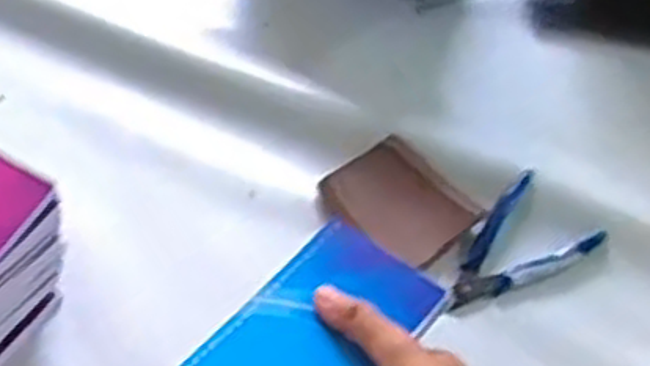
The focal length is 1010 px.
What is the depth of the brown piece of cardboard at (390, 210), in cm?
68.8
